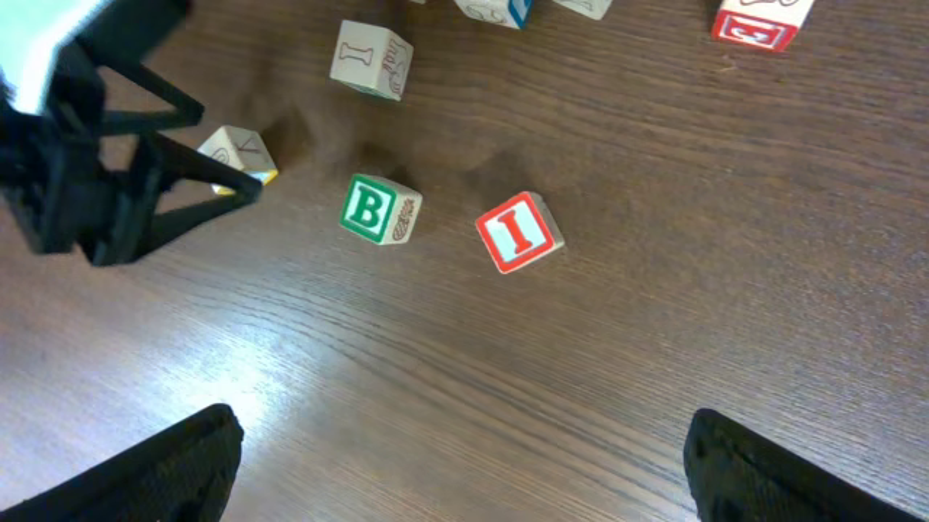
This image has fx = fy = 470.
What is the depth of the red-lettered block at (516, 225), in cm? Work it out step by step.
Real span: about 2.9 cm
Edges: (505, 204), (533, 259)
Span in pixels = sqrt((533 - 505)^2 + (259 - 204)^2) = 62 px
Depth = focal length * real span / span in pixels = 470 * 2.9 / 62 = 22.0 cm
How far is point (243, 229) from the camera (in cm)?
32.4
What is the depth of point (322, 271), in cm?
30.1
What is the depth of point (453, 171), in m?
0.264
